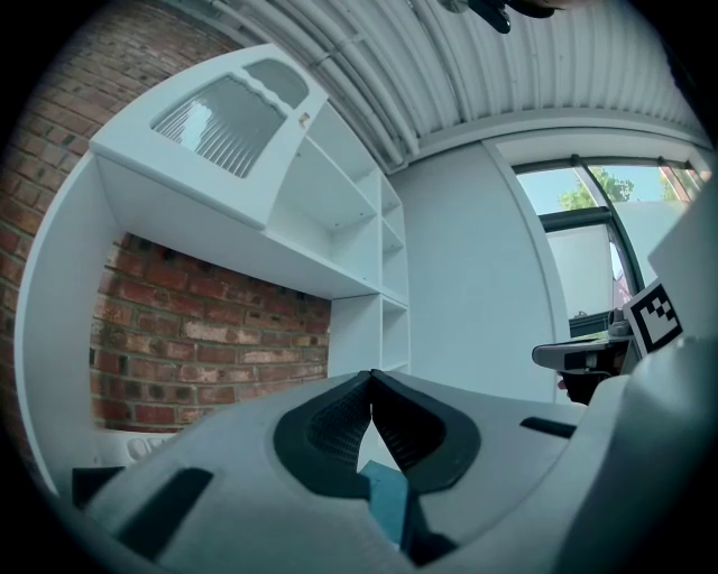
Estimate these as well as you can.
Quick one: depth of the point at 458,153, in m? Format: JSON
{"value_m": 1.171}

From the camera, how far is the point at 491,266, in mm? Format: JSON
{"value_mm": 848}

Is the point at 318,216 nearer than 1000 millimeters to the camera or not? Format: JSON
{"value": true}

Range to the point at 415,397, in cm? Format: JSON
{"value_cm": 7.1}

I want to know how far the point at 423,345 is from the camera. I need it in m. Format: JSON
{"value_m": 0.937}

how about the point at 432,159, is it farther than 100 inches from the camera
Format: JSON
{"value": false}

